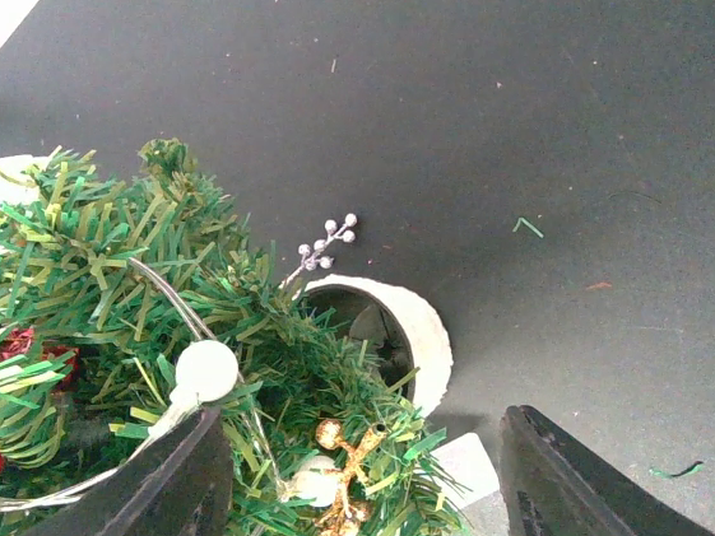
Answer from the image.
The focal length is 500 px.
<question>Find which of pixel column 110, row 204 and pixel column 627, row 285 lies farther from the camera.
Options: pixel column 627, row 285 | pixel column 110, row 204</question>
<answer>pixel column 627, row 285</answer>
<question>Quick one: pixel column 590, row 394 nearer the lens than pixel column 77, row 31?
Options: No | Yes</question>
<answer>Yes</answer>
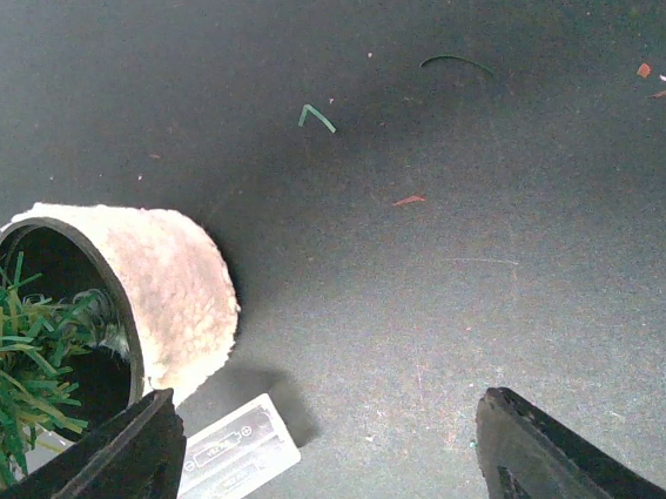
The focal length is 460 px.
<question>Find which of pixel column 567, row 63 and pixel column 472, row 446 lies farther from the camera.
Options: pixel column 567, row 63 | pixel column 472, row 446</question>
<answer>pixel column 472, row 446</answer>
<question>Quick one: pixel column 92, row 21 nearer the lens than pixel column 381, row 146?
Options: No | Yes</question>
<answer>No</answer>
